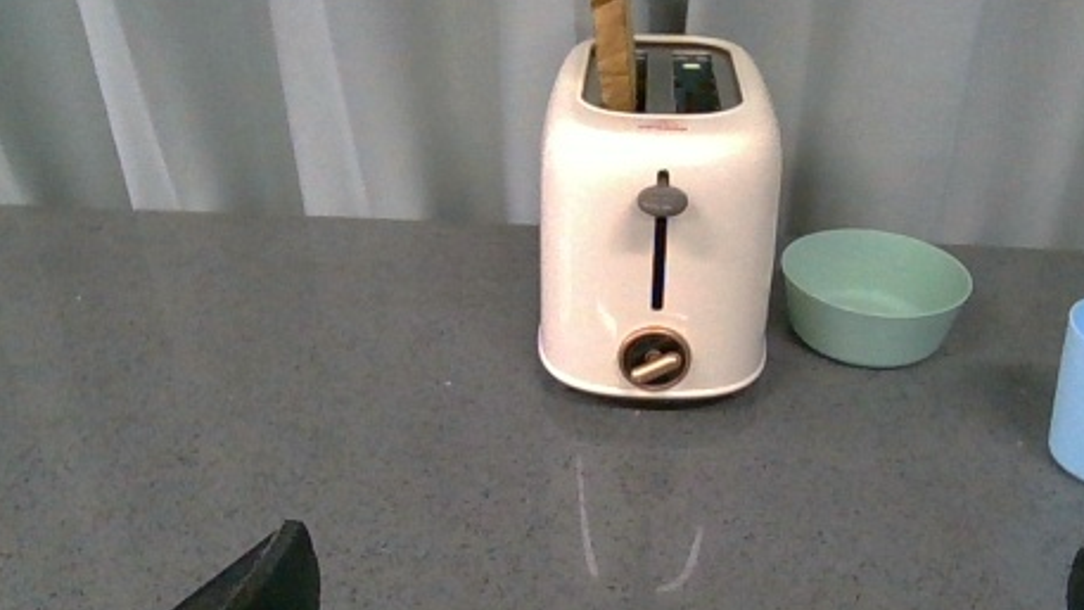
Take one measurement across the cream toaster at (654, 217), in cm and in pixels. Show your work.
Real size ≈ 12.5 cm
Endpoints: (541, 216), (775, 219)
Size in the image = √((775 - 541)² + (219 - 216)²) = 234 px
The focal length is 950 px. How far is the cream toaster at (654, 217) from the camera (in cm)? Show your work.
Distance = focal length × real size / size in the image = 950 × 12.5 / 234 = 50.7 cm
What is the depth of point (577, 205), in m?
0.489
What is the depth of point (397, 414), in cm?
55.1
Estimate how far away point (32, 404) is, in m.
0.558
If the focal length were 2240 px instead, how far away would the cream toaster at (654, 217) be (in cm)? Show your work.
Distance = focal length × real size / size in the image = 2240 × 12.5 / 234 = 119.7 cm
